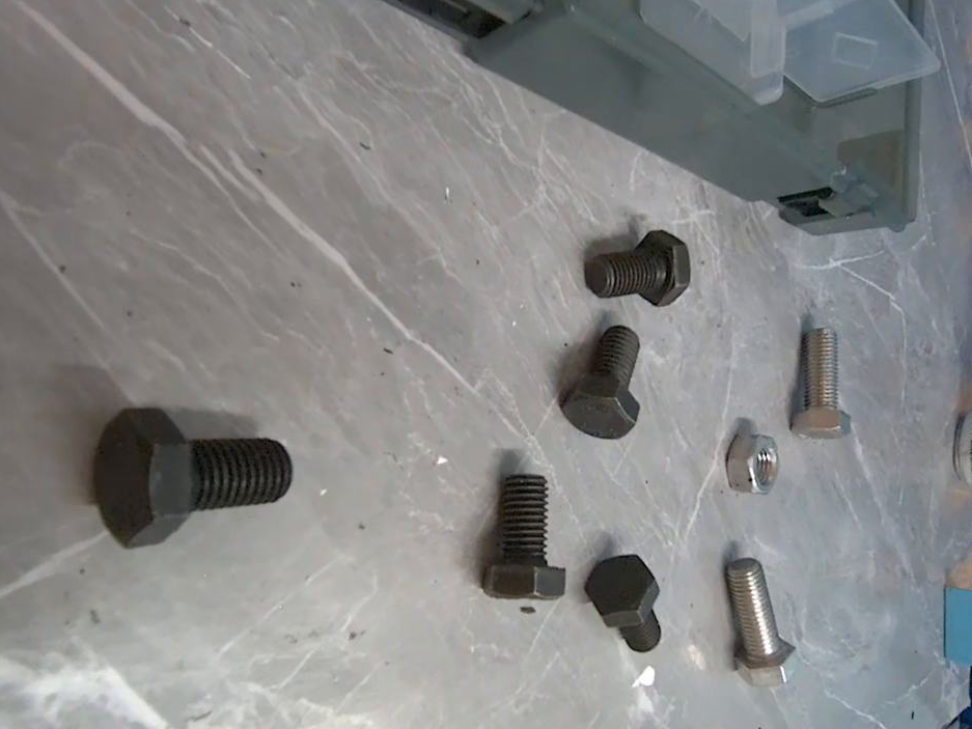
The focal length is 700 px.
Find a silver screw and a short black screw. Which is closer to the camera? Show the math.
Silver screw: pixel (822, 423), depth ≈ 33.3 cm
Short black screw: pixel (601, 405), depth ≈ 22.0 cm
Depths: 22.0 < 33.3
Closer: short black screw
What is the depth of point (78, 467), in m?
0.135
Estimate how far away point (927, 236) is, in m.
0.482
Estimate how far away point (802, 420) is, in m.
0.341
